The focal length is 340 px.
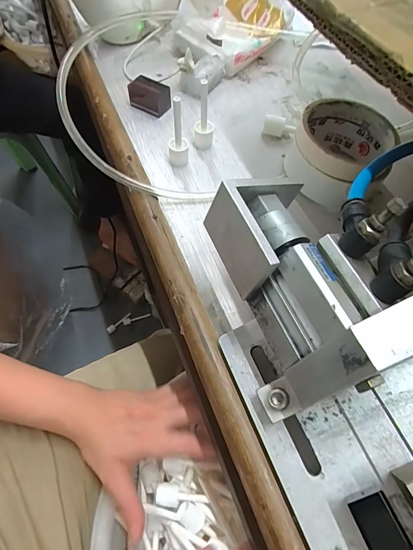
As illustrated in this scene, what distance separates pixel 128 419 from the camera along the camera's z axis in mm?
314

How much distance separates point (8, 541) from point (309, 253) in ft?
1.104

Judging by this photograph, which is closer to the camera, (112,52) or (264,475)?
(264,475)

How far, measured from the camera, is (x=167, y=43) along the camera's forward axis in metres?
0.431

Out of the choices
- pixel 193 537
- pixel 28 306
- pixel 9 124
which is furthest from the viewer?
pixel 9 124

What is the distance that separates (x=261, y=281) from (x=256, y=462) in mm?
108

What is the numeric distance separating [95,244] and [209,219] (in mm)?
916

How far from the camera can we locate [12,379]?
11.70 inches

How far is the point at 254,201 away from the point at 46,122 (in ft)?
2.366

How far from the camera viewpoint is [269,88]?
1.293ft

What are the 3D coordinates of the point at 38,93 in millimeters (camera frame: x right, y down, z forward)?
(-364, -393, 738)

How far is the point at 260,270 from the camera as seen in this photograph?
179 mm

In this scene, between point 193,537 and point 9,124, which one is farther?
point 9,124

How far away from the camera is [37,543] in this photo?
0.292 meters

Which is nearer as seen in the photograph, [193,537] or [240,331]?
[240,331]

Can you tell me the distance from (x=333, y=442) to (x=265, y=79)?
0.387 meters

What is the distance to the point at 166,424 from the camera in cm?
31.1

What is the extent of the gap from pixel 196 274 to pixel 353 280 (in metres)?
0.135

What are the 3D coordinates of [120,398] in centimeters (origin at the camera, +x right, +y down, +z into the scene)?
(-8.5, 12.1, 33.5)

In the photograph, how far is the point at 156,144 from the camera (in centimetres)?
34.3

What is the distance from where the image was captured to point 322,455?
189mm

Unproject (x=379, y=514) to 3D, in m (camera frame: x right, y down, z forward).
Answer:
(0.081, 0.112, 0.158)

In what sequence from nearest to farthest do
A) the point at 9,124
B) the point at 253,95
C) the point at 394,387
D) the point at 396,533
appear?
the point at 396,533 → the point at 394,387 → the point at 253,95 → the point at 9,124
